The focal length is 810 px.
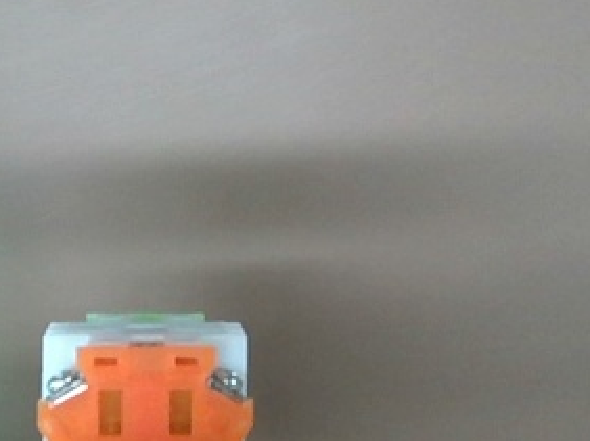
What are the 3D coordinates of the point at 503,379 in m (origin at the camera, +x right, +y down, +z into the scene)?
(0.076, 0.059, 0.313)

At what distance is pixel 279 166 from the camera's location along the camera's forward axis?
0.956 feet

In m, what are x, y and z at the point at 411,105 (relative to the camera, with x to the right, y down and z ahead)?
(0.040, -0.041, 0.293)

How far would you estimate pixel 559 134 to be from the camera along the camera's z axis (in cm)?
30.0

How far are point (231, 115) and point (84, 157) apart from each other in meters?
0.054

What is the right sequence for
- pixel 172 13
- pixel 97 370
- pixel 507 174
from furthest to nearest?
pixel 507 174 > pixel 172 13 > pixel 97 370

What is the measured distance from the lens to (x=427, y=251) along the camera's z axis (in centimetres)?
30.2

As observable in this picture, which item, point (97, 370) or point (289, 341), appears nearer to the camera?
point (97, 370)

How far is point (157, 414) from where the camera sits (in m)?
0.144

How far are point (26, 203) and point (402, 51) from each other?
145 millimetres

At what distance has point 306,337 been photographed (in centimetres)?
30.3

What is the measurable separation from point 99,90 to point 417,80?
11.2 centimetres

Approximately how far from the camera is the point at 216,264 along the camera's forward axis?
0.295m

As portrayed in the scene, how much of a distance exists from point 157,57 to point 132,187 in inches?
1.85

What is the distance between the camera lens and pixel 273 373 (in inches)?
11.96

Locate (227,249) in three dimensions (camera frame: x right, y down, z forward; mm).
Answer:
(-25, 10, 294)

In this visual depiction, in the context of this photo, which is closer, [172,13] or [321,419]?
[172,13]

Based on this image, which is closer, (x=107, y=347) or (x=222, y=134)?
(x=107, y=347)

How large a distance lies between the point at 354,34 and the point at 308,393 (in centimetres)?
13.2

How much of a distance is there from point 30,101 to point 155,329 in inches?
5.82

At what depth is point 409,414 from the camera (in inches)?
12.28

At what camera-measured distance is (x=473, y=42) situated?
0.292 m

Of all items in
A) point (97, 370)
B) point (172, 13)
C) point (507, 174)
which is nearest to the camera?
point (97, 370)
